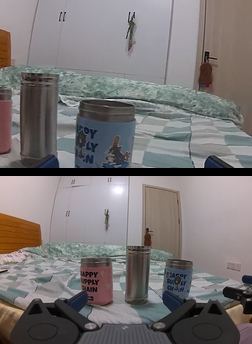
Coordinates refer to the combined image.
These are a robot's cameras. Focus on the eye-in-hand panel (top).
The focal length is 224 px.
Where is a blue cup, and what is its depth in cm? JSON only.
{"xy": [105, 143], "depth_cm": 27.1}
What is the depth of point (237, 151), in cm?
47.7
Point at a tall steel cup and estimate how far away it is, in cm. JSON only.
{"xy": [39, 117], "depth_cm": 31.2}
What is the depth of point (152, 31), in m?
2.342
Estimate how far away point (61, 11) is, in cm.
250.9
